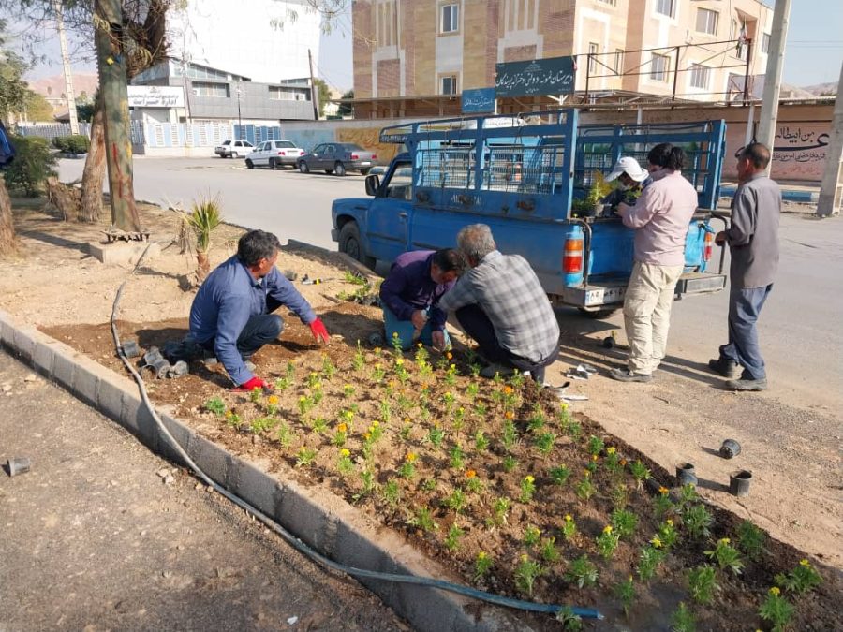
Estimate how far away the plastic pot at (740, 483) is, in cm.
386.3
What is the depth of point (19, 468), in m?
4.137
